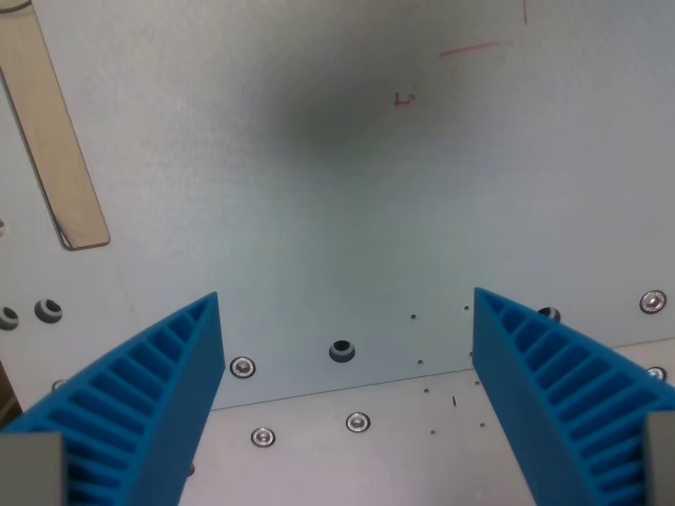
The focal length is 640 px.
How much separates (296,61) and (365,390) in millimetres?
266

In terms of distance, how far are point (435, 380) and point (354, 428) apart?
81 millimetres

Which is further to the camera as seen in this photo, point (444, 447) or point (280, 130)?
point (444, 447)

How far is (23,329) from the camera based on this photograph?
1.582 ft

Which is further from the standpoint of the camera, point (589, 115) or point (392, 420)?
point (392, 420)

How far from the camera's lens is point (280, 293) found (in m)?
0.47

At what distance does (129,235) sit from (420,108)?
21.8 cm

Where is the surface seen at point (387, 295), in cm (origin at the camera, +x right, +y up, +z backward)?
(3.5, -2.7, -47.9)

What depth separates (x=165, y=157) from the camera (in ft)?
1.39

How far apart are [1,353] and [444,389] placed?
34.7 centimetres

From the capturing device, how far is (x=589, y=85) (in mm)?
413

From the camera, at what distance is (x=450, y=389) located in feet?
1.72

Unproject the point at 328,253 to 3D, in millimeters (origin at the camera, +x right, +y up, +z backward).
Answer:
(-9, 5, -461)

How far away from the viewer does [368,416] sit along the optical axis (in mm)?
534

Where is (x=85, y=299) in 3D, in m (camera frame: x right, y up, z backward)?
(-0.187, -0.029, -0.471)

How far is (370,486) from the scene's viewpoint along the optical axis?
57.0 centimetres

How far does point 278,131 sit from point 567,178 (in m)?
0.20

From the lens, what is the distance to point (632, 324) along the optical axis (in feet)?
1.64

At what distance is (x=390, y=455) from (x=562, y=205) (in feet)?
0.85

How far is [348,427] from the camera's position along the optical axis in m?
0.54
